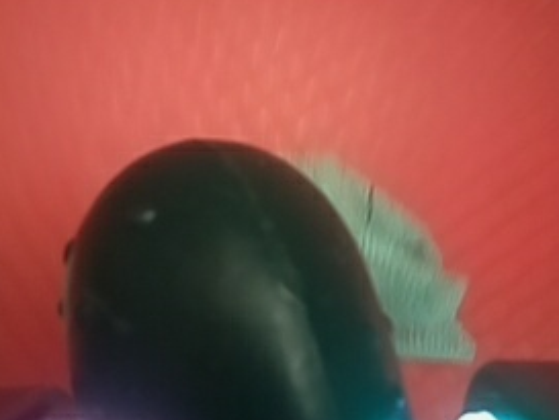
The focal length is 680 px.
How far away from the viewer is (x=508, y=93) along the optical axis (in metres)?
0.210

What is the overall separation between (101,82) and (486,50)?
0.382 ft

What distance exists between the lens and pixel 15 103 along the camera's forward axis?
0.183m

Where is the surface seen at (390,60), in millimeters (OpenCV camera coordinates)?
(33, -45, 202)

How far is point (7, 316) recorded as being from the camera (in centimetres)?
18.6

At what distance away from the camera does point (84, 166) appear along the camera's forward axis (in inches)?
7.39

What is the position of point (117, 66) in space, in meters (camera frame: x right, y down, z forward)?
(-0.046, -0.040, 0.188)

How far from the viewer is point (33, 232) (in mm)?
186

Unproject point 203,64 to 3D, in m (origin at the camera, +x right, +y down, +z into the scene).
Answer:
(-0.022, -0.042, 0.192)

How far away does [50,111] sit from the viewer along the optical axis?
185 mm

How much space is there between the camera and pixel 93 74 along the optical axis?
0.613ft

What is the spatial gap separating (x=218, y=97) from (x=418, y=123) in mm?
61

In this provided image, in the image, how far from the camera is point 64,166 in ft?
0.613

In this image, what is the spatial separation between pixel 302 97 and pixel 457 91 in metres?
0.049

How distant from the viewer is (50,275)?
7.39 inches
